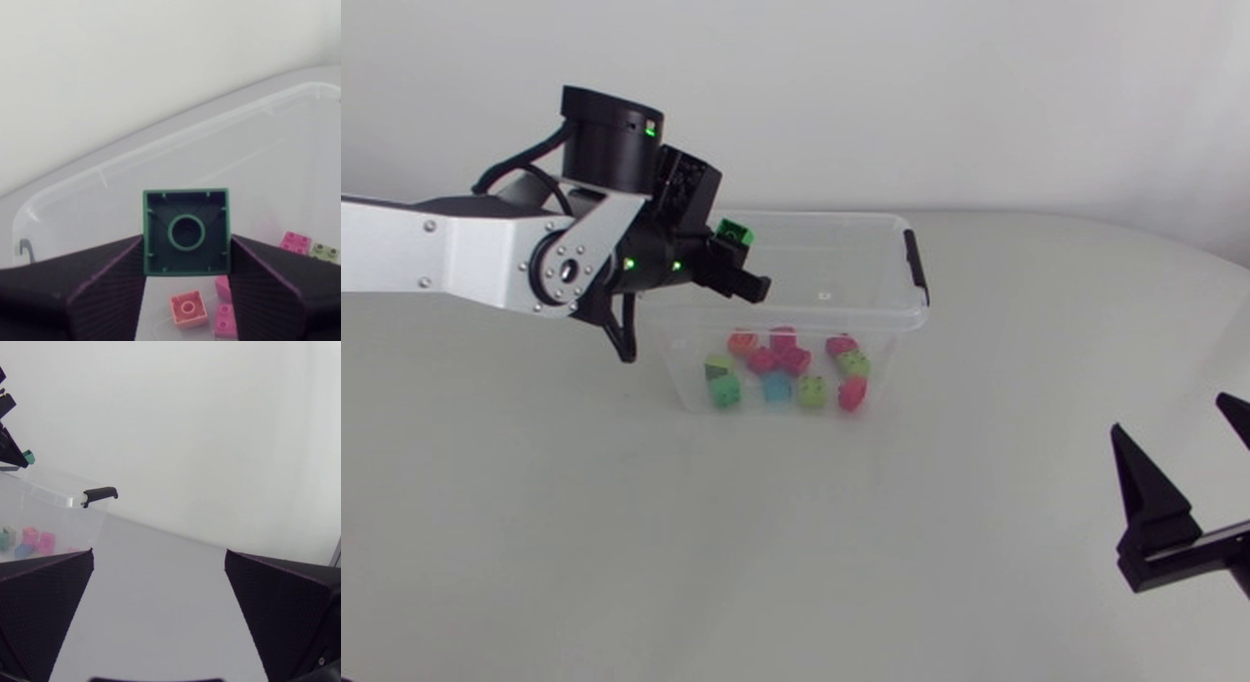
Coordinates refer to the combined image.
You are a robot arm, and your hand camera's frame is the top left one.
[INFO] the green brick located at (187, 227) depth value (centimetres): 10.3
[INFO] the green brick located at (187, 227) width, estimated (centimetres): 3.1
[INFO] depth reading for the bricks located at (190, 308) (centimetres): 25.3
